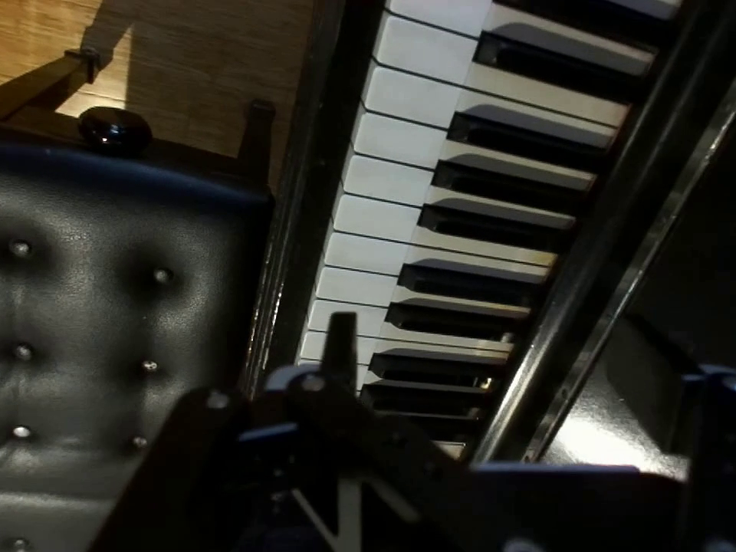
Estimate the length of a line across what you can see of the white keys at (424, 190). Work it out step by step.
Physical size ~ 13.7 cm
Opposite edges: (344, 170), (562, 226)
Size in pixels = sqrt((562 - 344)**2 + (226 - 170)**2) = 225 px
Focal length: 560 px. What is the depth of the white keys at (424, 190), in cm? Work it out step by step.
Distance from the camera = focal length * physical size / size in pixels = 560 * 13.7 / 225 = 34.1 cm
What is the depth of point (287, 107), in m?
1.02
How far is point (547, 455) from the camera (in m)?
0.37
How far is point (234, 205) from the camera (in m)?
0.61
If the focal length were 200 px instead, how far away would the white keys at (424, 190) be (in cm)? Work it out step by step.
Distance from the camera = focal length * physical size / size in pixels = 200 * 13.7 / 225 = 12.2 cm
